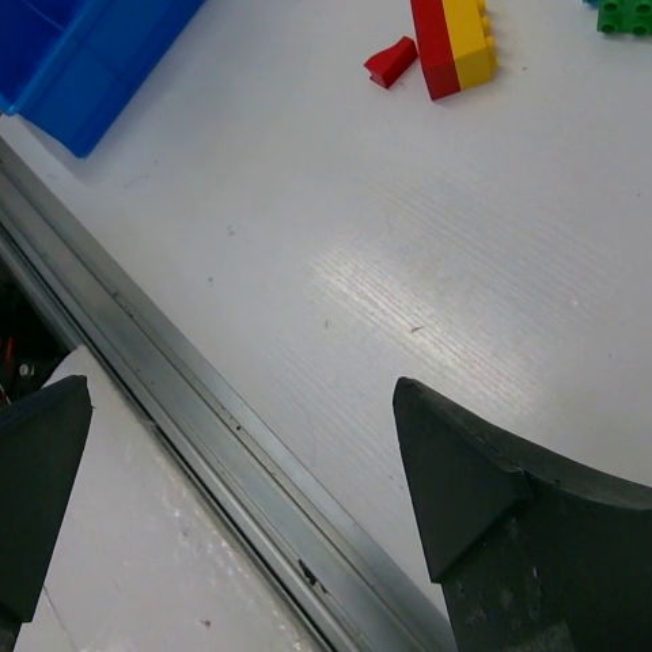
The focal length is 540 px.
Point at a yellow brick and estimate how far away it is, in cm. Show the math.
Position in the image: (473, 46)
Edge pixels: (451, 45), (492, 37)
Size in the image = sqrt((492 - 451)^2 + (45 - 37)^2) = 42 px
Real size: about 2.4 cm
Depth = focal length * real size / size in the image = 540 * 2.4 / 42 = 30.9 cm
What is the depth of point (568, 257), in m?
0.29
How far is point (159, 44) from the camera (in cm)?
49.7
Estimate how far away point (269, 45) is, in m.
0.44
